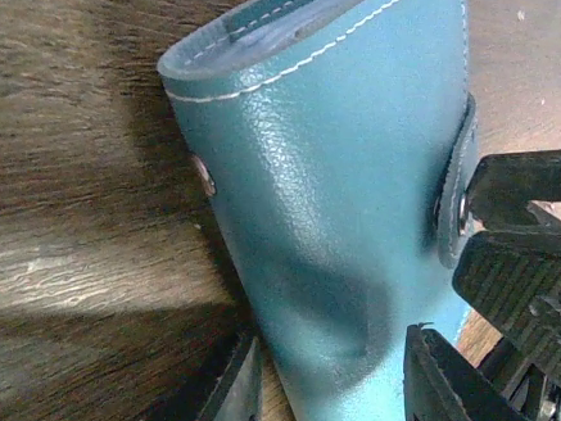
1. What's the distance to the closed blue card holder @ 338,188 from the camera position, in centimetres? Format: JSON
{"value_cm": 7.5}
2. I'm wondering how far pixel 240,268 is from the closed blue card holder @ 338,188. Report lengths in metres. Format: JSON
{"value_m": 0.020}
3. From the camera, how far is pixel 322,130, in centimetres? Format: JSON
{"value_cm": 6.9}
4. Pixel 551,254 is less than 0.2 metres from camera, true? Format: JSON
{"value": true}
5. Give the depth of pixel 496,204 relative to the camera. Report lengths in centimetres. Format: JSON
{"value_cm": 11.4}
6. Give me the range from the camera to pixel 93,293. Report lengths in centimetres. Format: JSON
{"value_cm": 7.3}
